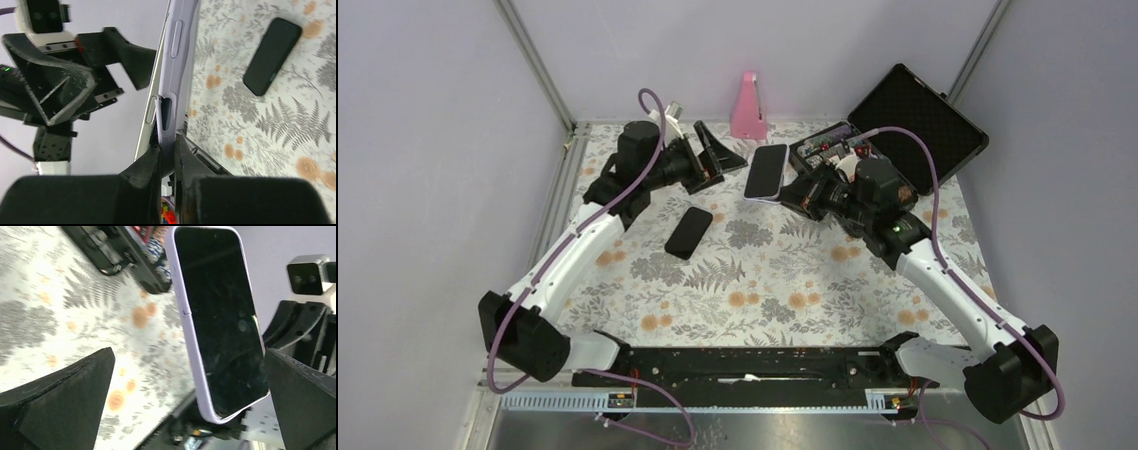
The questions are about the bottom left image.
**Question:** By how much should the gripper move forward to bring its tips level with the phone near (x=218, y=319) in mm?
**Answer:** 46 millimetres.

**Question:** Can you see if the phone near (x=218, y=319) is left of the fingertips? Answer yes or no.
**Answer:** No.

